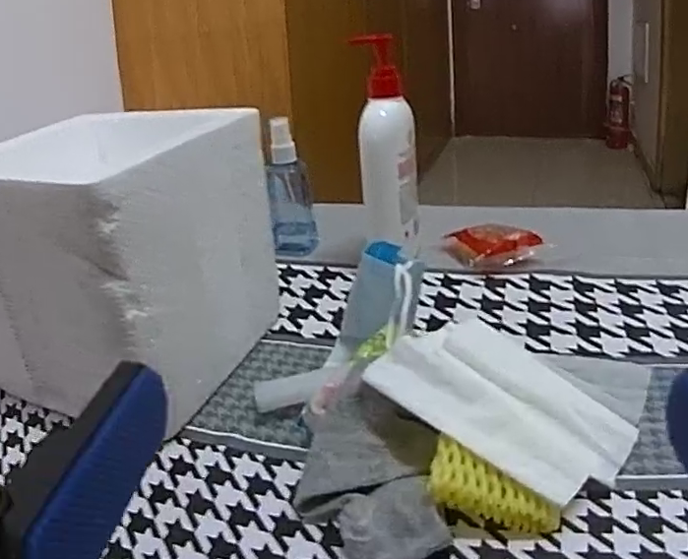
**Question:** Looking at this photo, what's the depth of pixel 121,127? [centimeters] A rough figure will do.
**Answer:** about 44 cm

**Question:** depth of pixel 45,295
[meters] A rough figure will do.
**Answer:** about 0.31 m

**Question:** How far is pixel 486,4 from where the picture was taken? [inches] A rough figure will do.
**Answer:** about 140 in

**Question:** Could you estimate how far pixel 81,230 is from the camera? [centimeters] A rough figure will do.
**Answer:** about 28 cm

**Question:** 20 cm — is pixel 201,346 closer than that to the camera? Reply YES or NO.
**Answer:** NO

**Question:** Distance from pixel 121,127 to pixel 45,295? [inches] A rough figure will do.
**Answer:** about 7 in

